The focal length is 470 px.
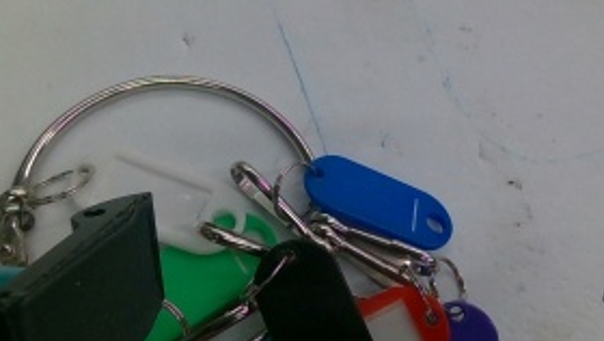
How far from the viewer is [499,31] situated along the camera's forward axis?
0.604 feet

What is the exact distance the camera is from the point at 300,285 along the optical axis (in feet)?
0.366

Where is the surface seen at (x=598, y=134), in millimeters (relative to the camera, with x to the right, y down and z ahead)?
(112, -14, 169)

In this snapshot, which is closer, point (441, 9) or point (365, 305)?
point (365, 305)

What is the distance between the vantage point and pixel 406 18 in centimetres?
18.0

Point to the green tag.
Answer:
[203,279]

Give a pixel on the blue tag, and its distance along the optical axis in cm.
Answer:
[376, 199], 13.7 cm

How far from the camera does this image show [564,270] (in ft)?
0.471

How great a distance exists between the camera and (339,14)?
17.6 centimetres

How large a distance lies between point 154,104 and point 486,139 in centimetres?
11.2

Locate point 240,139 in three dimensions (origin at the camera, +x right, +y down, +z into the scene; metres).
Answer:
(-0.019, -0.010, 0.148)

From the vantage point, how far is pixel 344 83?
16.3cm

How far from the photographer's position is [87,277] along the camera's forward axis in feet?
0.229

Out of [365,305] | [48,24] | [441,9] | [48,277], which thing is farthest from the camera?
[441,9]

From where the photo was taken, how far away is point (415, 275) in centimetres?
12.5

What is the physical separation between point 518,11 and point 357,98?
0.286ft

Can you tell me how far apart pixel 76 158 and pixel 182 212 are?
3.6 cm

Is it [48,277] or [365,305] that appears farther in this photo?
[365,305]

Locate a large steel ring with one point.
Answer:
(162, 113)
